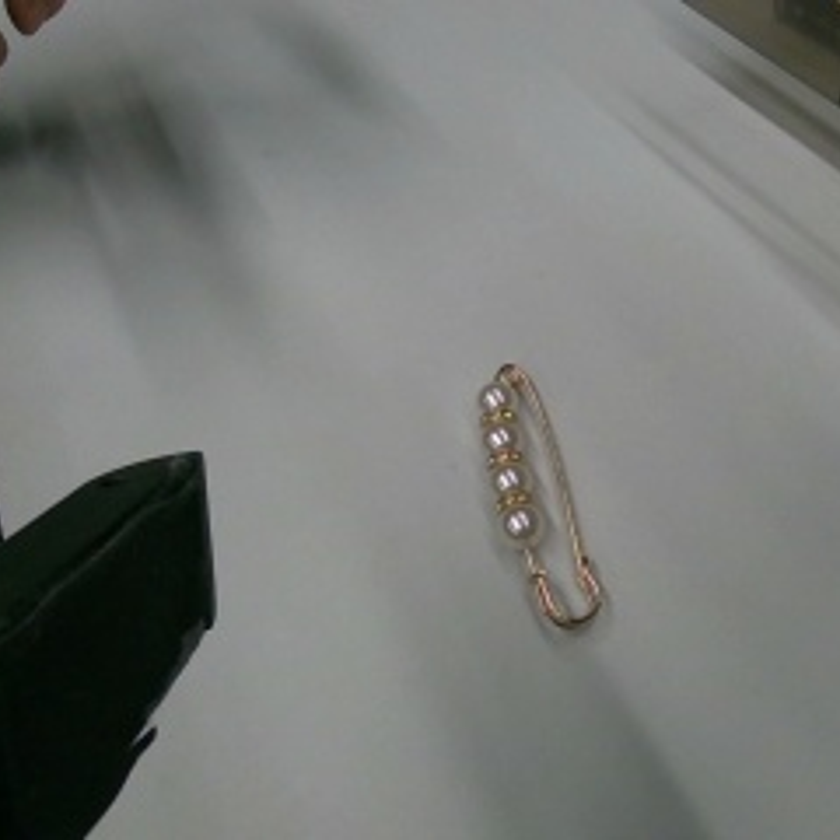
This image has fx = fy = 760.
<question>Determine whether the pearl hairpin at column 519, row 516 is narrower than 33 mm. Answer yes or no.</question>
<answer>Yes.</answer>
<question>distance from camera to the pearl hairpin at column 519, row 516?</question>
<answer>Roughly 19.2 cm from the viewpoint.</answer>
